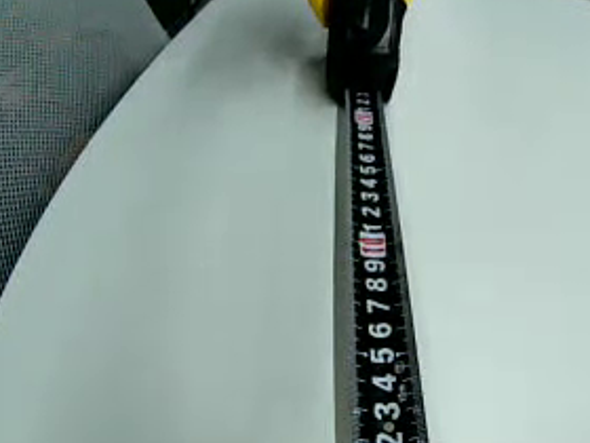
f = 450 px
What's the depth to the case @ (367,15)? Answer: about 251 millimeters
How far back from the lens is the blade @ (382,340)? Answer: about 148 millimeters
Relative to the camera, is the surface at (388,102) farther off than the surface at (245,49)? Answer: no
Distance of the surface at (513,9) from the lens? Answer: about 419 millimeters
How far is the surface at (234,323) from me, looking through this camera? Answer: about 170 millimeters
